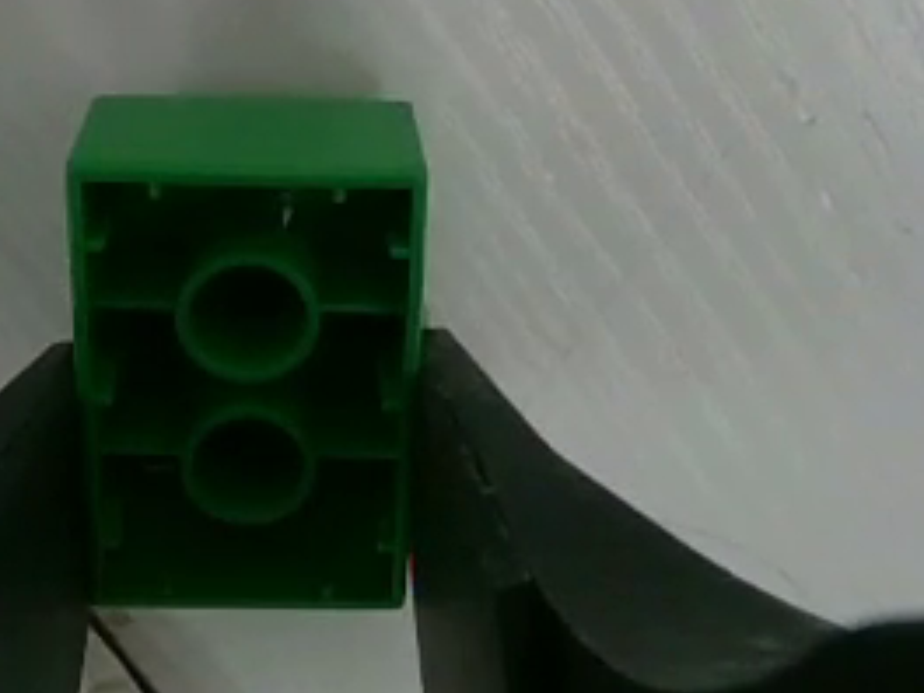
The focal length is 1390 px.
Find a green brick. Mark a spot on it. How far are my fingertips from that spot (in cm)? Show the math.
Where the fingertips would meet: at (256, 364), depth ≈ 14.9 cm
Green brick: at (246, 229), depth ≈ 13.0 cm
Ahead = object depth - fingertip depth = 13.0 - 14.9 = -1.9 cm
Right of the fingertips ≈ 0.0 cm
Down from the fingertips ≈ -1.5 cm
Total distance = √(ahead² + right² + down²) = √((-1.9)² + 0.0² + (-1.5)²) = 2.4 cm
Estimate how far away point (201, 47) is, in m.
0.14
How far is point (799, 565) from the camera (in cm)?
15.5
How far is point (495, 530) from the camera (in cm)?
9.1
